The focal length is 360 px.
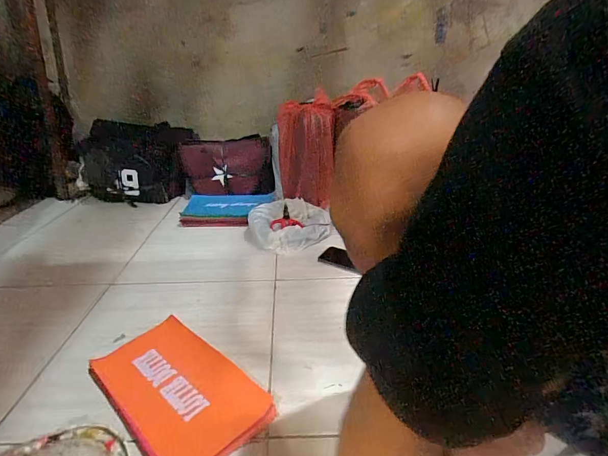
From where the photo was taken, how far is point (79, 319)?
2.529 ft

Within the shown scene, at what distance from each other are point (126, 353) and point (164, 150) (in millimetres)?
924

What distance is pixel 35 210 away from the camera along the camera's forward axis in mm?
1275

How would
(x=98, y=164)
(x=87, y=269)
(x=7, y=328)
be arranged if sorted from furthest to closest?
(x=98, y=164)
(x=87, y=269)
(x=7, y=328)

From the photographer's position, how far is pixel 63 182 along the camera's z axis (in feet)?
4.57

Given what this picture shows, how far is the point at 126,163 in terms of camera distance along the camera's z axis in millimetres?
1356

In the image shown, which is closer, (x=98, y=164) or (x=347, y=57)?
(x=347, y=57)

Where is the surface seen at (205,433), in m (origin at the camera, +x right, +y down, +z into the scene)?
(-0.136, 0.281, 0.485)

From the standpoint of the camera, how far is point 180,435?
0.48 metres

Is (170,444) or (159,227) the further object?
(159,227)

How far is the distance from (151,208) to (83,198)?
0.36 m

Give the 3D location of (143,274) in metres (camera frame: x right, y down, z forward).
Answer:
(-0.410, 0.118, 0.890)

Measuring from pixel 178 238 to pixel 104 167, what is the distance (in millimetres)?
551

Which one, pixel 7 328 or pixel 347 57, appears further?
pixel 347 57

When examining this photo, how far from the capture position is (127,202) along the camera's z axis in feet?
4.56

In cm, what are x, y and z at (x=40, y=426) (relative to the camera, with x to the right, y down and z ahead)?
(-39.6, 29.7, 51.8)

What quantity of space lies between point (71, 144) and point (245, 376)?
1.20 metres

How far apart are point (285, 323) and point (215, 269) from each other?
11.28 inches

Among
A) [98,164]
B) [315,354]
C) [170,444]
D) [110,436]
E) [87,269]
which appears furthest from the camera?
[98,164]

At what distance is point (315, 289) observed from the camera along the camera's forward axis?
2.753 feet

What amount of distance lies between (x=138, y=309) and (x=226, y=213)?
50.9 centimetres

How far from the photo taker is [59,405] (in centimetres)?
54.7

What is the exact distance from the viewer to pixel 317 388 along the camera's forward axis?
0.57m
